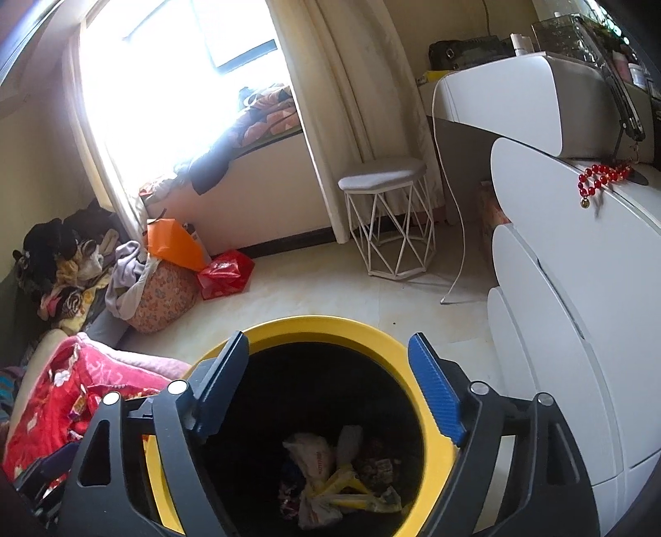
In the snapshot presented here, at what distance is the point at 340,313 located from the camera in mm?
1011

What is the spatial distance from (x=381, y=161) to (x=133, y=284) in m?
1.473

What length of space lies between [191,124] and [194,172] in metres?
0.889

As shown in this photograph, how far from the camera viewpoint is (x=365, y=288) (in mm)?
1075

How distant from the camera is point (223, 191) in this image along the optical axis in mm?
1354

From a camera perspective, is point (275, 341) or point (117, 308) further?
point (117, 308)

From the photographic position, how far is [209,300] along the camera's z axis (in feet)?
4.605

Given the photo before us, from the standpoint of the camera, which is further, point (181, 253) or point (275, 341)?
point (181, 253)

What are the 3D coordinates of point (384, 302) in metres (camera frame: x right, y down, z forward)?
(0.215, 0.121, 0.972)

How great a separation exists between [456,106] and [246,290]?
4.271 feet

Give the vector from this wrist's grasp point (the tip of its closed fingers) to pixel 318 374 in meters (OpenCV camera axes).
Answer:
(-0.013, 0.077, 0.135)

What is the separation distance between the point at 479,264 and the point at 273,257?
3.822ft

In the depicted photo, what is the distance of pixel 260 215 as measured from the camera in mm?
1428

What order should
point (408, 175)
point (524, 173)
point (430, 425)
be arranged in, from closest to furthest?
point (430, 425) → point (524, 173) → point (408, 175)

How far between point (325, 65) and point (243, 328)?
1230 millimetres

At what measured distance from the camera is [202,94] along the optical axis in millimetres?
1553

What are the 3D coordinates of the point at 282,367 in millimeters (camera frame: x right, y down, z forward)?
(-52, 107, 265)

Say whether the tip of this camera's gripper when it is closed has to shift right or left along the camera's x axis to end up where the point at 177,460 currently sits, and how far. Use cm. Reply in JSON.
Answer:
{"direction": "left", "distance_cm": 3.9}

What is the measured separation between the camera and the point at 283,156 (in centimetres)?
118.8

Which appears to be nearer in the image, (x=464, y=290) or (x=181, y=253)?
(x=464, y=290)

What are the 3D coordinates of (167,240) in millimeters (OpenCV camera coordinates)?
(-948, -181, 1265)

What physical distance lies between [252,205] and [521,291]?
4.463ft

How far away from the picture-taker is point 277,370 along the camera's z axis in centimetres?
26.6

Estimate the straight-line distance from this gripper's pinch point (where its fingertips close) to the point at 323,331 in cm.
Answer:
11.0

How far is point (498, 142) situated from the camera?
35.8 cm

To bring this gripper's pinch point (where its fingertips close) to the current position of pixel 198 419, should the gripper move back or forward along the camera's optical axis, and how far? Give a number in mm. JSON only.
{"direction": "back", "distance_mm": 66}

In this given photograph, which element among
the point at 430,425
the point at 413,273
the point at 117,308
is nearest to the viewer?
the point at 430,425
